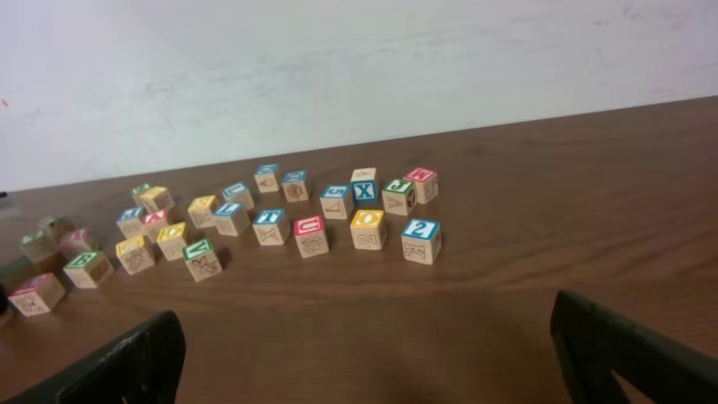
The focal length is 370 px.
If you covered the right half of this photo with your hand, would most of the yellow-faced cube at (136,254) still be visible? Yes.
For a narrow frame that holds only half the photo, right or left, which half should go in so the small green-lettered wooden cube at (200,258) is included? Left.
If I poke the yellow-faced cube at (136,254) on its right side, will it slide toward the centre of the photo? No.
